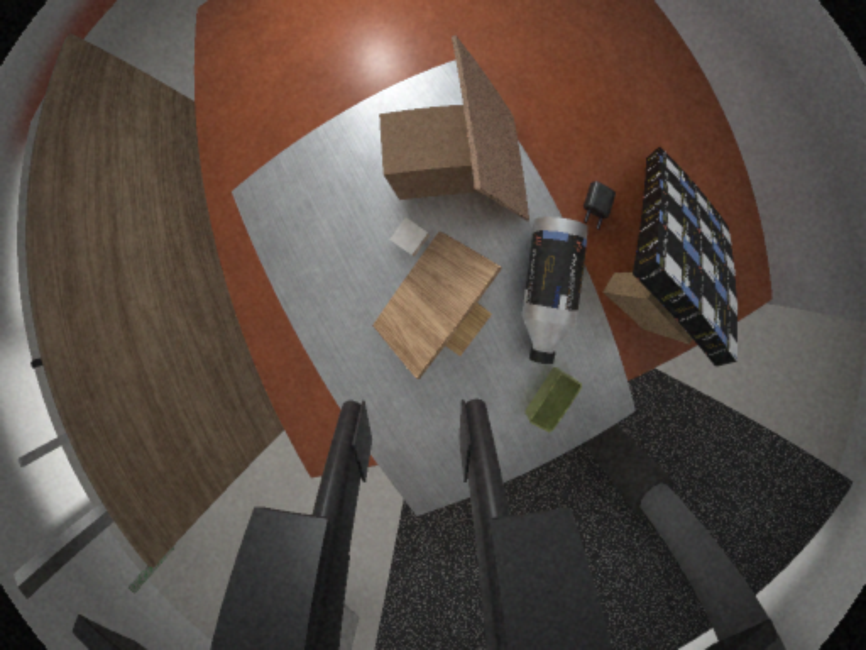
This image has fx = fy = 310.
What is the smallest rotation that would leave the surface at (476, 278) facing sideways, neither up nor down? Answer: 48°
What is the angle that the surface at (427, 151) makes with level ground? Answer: 0°
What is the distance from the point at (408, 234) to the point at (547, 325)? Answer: 17.9 cm
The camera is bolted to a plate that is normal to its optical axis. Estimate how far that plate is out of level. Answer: 9°
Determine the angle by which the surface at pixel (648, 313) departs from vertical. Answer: 1°
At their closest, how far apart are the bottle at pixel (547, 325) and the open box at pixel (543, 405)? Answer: 2.2 cm
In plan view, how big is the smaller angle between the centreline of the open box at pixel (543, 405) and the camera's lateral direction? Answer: 61°
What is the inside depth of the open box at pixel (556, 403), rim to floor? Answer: 2.4 cm
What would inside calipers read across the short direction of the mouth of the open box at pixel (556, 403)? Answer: 3.4 cm
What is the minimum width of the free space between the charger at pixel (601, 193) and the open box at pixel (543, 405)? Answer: 18.3 cm
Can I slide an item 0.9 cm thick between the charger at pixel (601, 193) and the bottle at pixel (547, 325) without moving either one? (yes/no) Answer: yes
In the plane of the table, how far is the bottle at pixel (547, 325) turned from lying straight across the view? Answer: 83°
